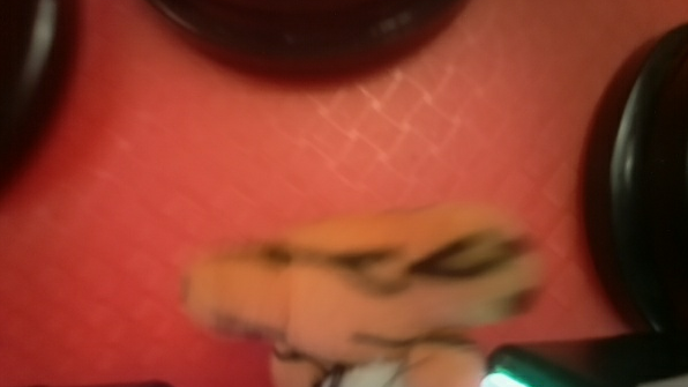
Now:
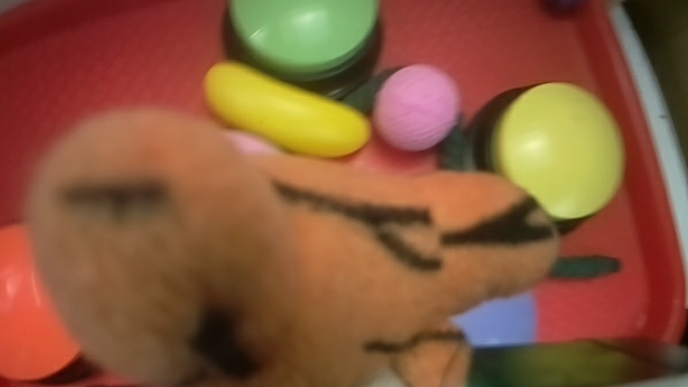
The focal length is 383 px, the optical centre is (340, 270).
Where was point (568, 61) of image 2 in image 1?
out of view
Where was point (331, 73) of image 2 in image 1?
out of view
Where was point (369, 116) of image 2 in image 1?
out of view
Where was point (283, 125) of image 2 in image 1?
out of view
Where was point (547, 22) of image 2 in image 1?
out of view
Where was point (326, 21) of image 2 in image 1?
out of view
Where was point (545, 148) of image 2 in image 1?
out of view
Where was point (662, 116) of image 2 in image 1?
out of view
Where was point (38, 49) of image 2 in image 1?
out of view
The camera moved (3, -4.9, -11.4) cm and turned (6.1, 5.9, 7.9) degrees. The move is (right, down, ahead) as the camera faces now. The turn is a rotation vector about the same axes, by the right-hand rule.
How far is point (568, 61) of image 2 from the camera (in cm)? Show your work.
Match in image 1: out of view, so can't triangulate
Depth by eye ≈ 22.8 cm
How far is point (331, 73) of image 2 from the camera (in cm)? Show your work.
Match in image 1: out of view, so can't triangulate
Depth by eye ≈ 18.7 cm
